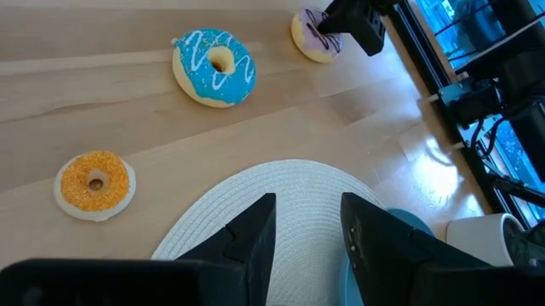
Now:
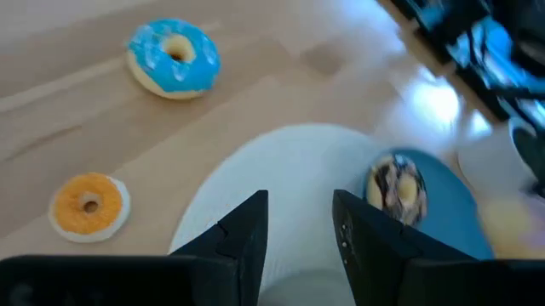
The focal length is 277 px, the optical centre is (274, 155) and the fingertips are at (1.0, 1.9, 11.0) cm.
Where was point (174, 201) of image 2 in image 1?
[175, 202]
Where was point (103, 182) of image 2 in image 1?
[115, 163]
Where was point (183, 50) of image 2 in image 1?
[225, 62]
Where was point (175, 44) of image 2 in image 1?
[219, 55]
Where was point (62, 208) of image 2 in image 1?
[69, 179]
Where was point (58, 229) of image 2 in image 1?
[58, 198]
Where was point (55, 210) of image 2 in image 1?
[63, 179]
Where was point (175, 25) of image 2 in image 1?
[225, 38]
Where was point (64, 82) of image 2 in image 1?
[104, 59]
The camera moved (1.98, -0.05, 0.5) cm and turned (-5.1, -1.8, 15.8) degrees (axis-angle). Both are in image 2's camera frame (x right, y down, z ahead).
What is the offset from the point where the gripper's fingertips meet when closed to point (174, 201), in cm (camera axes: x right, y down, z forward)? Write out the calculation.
Same point in image 1: (175, 202)
Lens distortion: small
Corrected for the turn = (175, 202) rotated by (5.1, 1.8, -15.8) degrees = (199, 200)
Parallax in x = 199 - 174 = 25 px
Pixels from centre = 199 - 274 = -75 px
Depth = (focal length · move right - pixels from centre · move ahead) / parallax = (277 · 1.98 - (-75) · 0.5) / 25 = (548.46 - (-37.5)) / 25 = 585.96 / 25 = 23.4 cm
Right of the camera ≈ -8.6 cm
Down from the camera ≈ 3.9 cm
Offset = (right, down, depth) - fingertips = (-8.6, 3.9, 23.4) - (1.0, 1.9, 11.0) = (-9.6, 2.0, 12.4) cm
Between the fingers? no
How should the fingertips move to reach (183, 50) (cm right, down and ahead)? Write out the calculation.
Same point in image 1: (225, 62)
Lens distortion: small
Corrected for the turn = (225, 62) rotated by (5.1, 1.8, -15.8) degrees = (205, 51)
Parallax in x = 205 - 183 = 22 px
Pixels from centre = 205 - 274 = -69 px
Depth = (focal length · move right - pixels from centre · move ahead) / parallax = (277 · 1.98 - (-69) · 0.5) / 22 = (548.46 - (-34.5)) / 22 = 582.96 / 22 = 26.5 cm
Right of the camera ≈ -8.8 cm
Down from the camera ≈ -10.2 cm
Offset = (right, down, depth) - fingertips = (-8.8, -10.2, 26.5) - (1.0, 1.9, 11.0) = (-9.8, -12.1, 15.5) cm
Between the fingers? no
